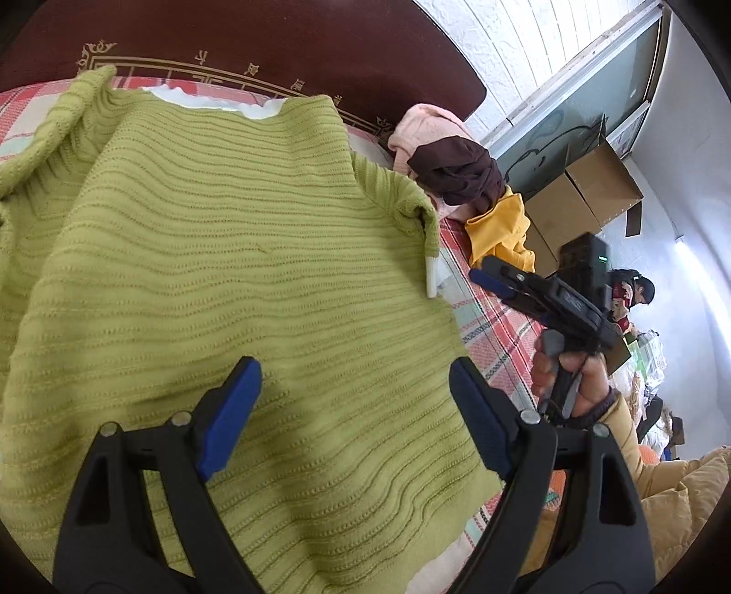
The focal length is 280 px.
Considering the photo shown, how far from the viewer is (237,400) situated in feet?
0.29

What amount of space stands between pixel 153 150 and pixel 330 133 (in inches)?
6.60

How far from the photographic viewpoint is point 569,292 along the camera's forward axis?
0.16m

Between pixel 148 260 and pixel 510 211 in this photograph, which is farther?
pixel 510 211

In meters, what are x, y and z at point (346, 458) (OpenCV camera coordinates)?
(-0.006, 0.088, 0.132)

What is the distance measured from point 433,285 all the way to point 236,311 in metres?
0.18

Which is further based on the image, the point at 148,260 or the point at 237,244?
the point at 237,244

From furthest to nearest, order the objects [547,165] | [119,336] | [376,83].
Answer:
1. [547,165]
2. [376,83]
3. [119,336]

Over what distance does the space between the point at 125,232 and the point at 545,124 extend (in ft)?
3.56

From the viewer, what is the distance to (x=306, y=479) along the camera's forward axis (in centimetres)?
11.2

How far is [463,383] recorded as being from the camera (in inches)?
3.85

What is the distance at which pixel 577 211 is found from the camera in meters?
0.97

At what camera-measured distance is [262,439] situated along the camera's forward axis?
0.11m

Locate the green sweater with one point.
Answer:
(219, 274)

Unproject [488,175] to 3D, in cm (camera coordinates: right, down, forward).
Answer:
(19.4, -17.6, 36.1)

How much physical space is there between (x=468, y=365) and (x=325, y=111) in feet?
0.89

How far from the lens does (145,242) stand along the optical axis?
11.6 cm

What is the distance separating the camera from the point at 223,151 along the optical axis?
188mm
